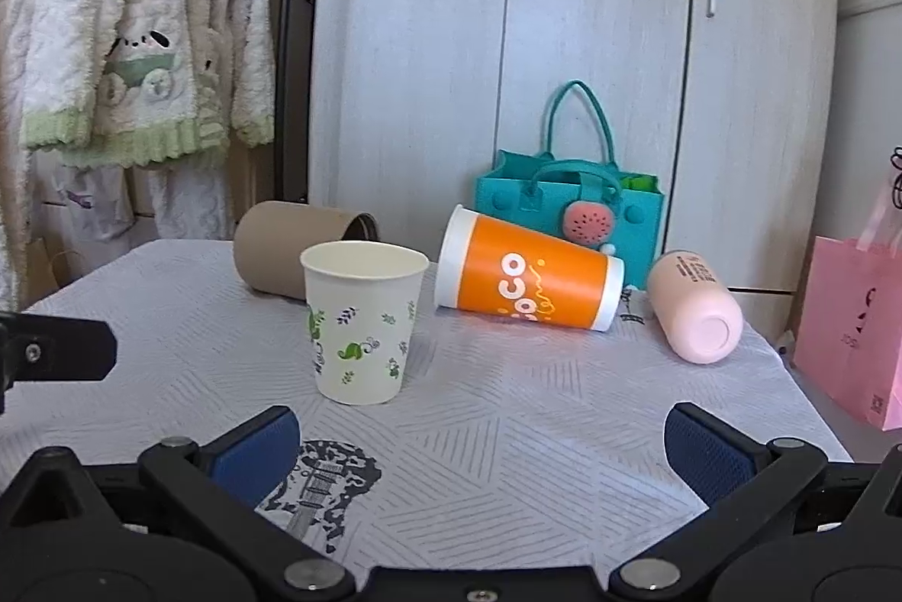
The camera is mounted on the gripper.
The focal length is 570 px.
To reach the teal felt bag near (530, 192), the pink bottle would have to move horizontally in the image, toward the left.
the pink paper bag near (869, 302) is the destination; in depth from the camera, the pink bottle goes farther
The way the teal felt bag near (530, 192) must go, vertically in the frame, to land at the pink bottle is down.
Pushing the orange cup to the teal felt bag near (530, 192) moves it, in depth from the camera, farther
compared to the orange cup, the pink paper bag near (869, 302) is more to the right in this shot.
